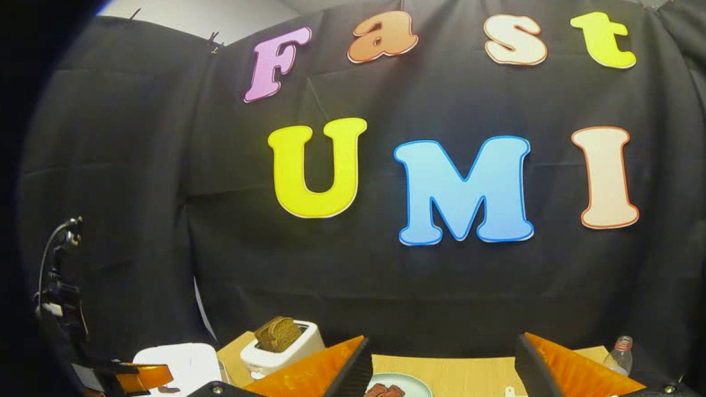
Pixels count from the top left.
Please tell me the depth of the spot at x=631, y=38 as seen from the camera. No need to be exact. 446 mm
Estimate how far the spot at x=227, y=288 lies from the spot at x=527, y=129 in the physical scene. No need to be exact. 1098 mm
Is the separation between the spot at x=683, y=141 and the camera under 170 mm? Yes or no? no
Please report the distance between the lens and the spot at x=227, y=288. No need to be exact. 928 mm
